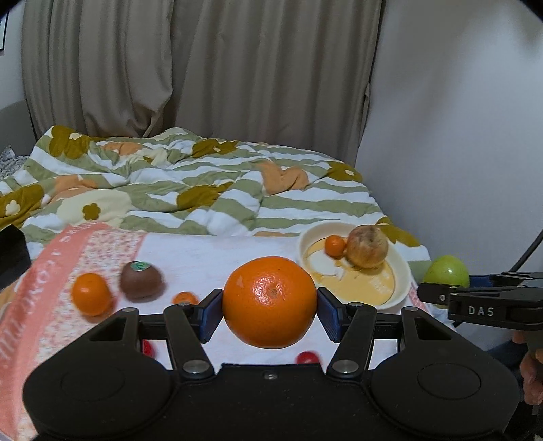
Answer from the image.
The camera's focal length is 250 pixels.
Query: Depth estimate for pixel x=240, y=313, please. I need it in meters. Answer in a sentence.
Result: The camera sees pixel x=240, y=313 at a depth of 0.122 m.
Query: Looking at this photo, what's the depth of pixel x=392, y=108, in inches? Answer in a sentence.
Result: The range from the camera to pixel x=392, y=108 is 40.4 in.
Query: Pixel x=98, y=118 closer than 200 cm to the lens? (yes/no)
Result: Yes.
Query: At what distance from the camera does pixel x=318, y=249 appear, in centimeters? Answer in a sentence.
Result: From the lens, pixel x=318, y=249 is about 43.2 cm away.
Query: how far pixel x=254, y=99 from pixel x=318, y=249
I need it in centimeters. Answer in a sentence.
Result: Pixel x=254, y=99 and pixel x=318, y=249 sit about 116.6 cm from each other.
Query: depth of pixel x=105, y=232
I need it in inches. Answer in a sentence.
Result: From where the picture was taken, pixel x=105, y=232 is about 15.4 in away.
